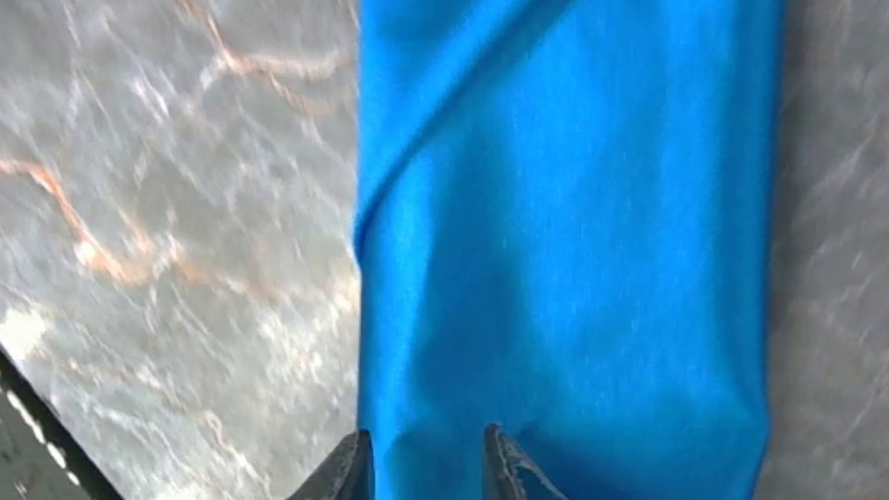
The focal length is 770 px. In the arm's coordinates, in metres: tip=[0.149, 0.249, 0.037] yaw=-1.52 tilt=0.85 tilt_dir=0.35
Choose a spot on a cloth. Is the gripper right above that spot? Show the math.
Cloth: at (573, 48)
Spot straight below the gripper: (457, 431)
Error right in the picture ≈ 0.024 m
Error up in the picture ≈ 0.079 m
Picture right, in the arm's axes = (cos(yaw), sin(yaw)) = (cos(-1.52), sin(-1.52)) = (0.051, -0.999)
Picture up, in the arm's axes = (-sin(yaw), cos(yaw)) = (0.999, 0.051)
Move = error right × picture right + error up × picture up = 0.024 × (0.051, -0.999) + 0.079 × (0.999, 0.051) = (0.080, -0.020) m
Goal = tip + move = (0.149, 0.249) + (0.080, -0.020) = (0.229, 0.229) m
Length of the move = √(0.080² + (-0.020)²) = 0.082 m
Lined up (within 0.02 m)? 0.082 ≥ 0.02, so no
